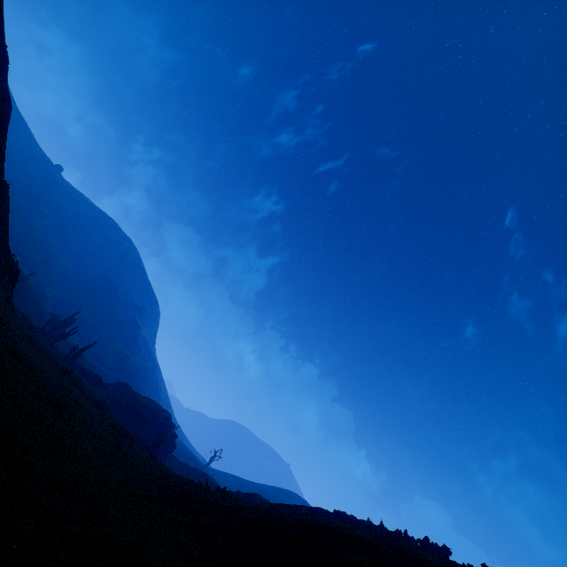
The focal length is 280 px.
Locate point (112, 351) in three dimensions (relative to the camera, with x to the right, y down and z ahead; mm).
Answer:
(-44785, 17706, 74062)

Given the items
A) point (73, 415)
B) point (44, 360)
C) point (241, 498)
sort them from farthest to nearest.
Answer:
point (241, 498) → point (44, 360) → point (73, 415)

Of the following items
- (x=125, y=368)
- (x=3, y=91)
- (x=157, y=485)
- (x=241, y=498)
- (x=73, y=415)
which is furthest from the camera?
(x=125, y=368)

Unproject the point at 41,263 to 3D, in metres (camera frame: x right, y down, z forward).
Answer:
(-61.38, -5.05, 71.81)

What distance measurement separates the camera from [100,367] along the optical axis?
222 feet

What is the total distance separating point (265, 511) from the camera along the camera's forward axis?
8.95m

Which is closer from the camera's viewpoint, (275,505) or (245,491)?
(275,505)

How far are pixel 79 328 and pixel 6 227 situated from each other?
64.0 m

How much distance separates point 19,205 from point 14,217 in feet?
23.9

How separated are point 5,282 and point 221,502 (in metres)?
17.9

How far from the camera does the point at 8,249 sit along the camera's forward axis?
62.1ft

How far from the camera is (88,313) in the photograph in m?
75.8

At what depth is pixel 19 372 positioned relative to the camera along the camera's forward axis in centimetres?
912

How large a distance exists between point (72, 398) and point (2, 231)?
1101 centimetres

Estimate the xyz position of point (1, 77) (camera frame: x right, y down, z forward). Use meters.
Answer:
(-13.02, -9.50, 13.08)

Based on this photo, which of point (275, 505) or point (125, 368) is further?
point (125, 368)

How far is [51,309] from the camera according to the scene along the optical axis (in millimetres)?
65688

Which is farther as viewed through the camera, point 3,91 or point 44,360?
point 44,360

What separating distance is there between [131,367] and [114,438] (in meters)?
73.3

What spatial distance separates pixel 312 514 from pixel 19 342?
1676 cm

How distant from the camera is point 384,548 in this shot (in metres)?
7.61

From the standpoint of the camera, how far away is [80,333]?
69938 mm

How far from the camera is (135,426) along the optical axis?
131 feet
